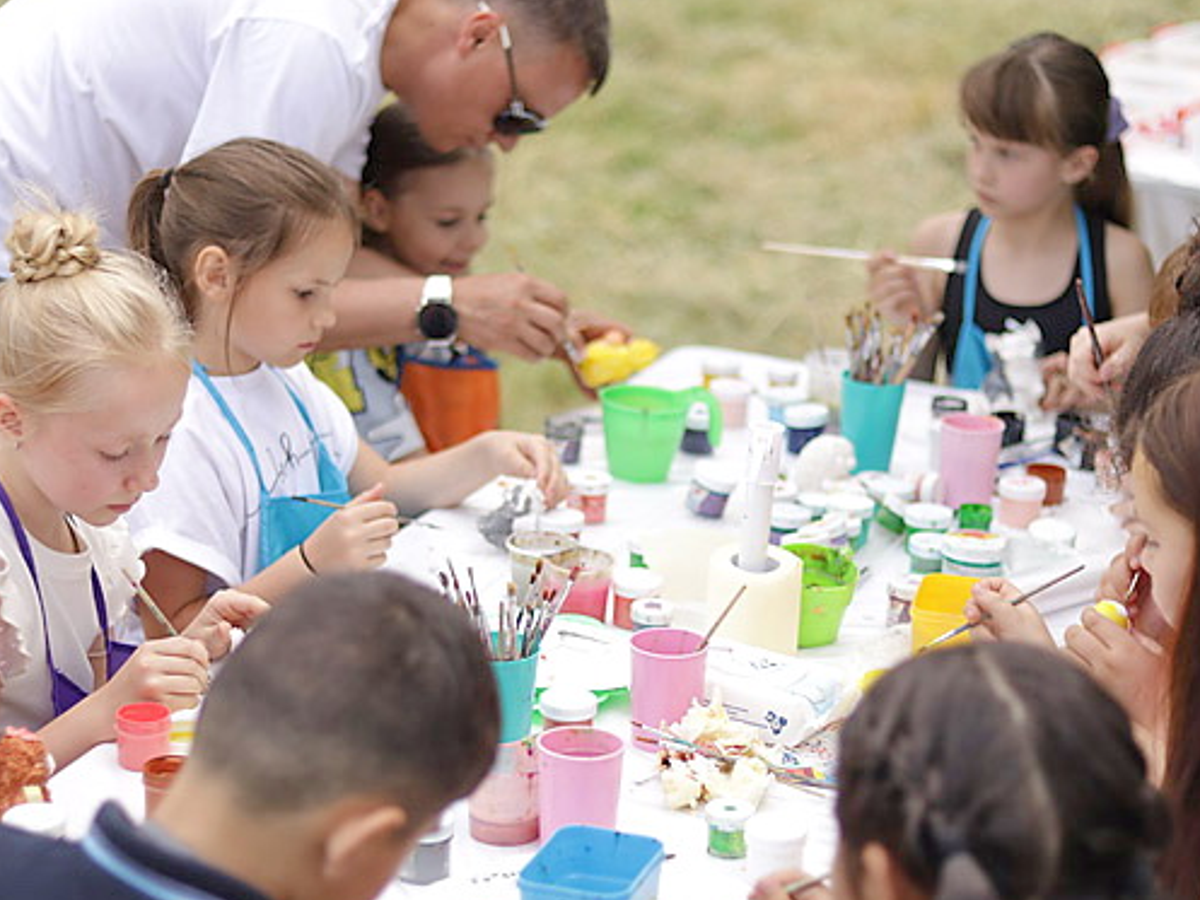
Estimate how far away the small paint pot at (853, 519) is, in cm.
290.6
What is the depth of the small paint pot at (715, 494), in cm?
299.4
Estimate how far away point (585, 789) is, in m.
1.981
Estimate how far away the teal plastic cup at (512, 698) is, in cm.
214.1
